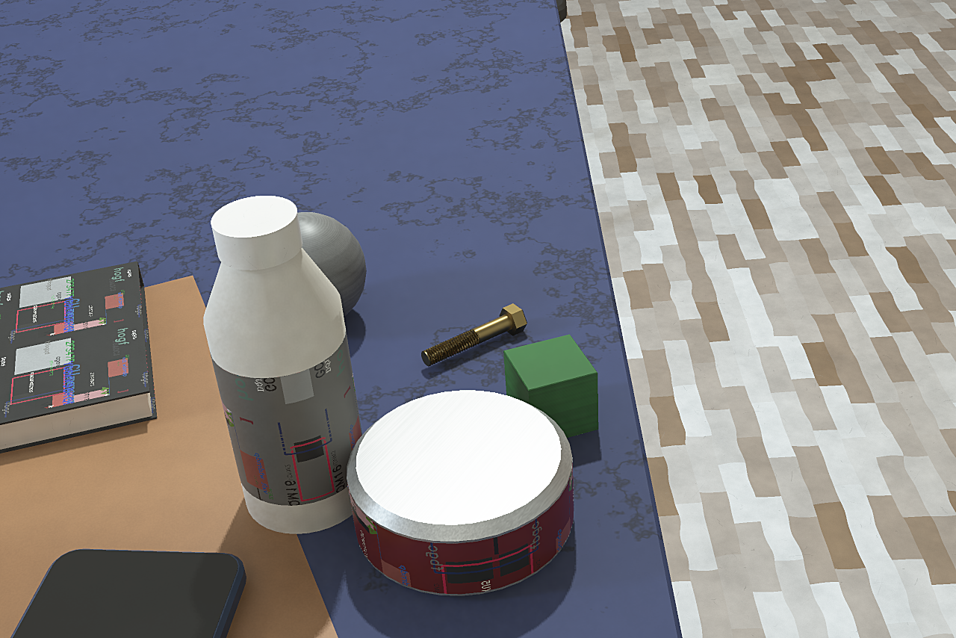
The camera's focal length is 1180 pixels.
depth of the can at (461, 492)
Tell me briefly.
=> 42.4 centimeters.
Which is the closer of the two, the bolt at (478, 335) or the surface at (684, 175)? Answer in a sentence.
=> That's the bolt at (478, 335).
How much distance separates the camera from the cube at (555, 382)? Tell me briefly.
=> Roughly 48.2 centimeters from the viewpoint.
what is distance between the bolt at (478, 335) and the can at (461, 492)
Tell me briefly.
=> About 14.0 centimeters.
